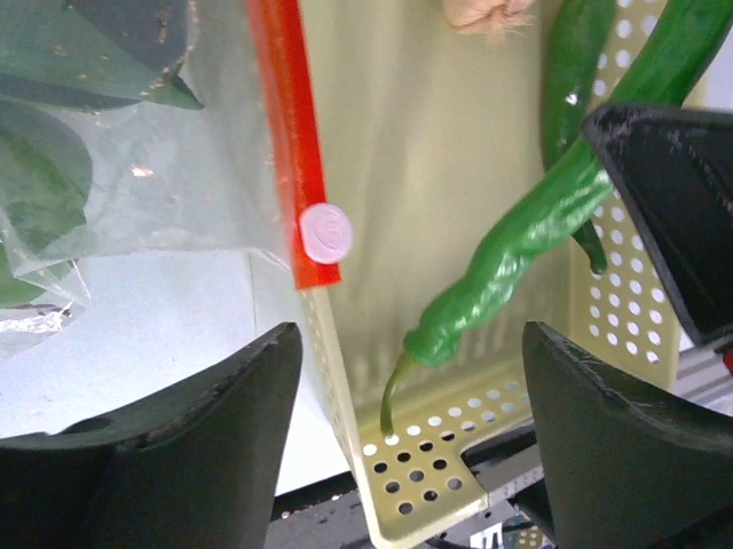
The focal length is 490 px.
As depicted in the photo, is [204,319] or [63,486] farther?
[204,319]

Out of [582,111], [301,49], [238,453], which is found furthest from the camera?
[582,111]

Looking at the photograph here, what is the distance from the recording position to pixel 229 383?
10.2 cm

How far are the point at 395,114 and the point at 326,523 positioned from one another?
0.259m

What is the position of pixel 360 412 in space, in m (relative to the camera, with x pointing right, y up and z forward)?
(-0.003, -0.085, 0.306)

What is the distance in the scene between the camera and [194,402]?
92 millimetres

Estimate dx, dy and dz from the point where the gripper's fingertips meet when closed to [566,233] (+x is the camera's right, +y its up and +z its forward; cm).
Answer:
(6.0, 3.4, 2.6)

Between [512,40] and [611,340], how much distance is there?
0.204m

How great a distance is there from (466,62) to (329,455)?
0.246 m

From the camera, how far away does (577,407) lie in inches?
3.86

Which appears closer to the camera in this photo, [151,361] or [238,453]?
[238,453]

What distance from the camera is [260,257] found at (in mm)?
257

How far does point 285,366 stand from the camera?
0.455ft

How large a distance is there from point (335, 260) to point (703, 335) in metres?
0.100

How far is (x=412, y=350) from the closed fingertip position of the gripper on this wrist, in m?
0.075

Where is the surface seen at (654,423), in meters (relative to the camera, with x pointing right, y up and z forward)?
(0.046, -0.024, 0.074)

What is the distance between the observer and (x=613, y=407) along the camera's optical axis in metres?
0.083

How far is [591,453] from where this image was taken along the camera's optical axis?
0.090 meters

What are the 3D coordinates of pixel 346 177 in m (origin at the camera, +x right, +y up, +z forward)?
(-0.010, 0.050, 0.258)

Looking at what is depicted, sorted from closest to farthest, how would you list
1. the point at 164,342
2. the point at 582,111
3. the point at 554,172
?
1. the point at 554,172
2. the point at 164,342
3. the point at 582,111

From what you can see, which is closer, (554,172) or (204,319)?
(554,172)

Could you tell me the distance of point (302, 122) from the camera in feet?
0.448

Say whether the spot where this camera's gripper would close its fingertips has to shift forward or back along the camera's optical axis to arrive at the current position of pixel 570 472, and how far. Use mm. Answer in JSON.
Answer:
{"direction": "back", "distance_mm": 46}

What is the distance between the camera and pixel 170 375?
259 millimetres

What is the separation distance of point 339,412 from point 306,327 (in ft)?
0.254

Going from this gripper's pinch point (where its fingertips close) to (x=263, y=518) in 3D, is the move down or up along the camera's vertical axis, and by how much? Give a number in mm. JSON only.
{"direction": "down", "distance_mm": 40}

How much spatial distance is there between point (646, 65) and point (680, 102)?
0.016m
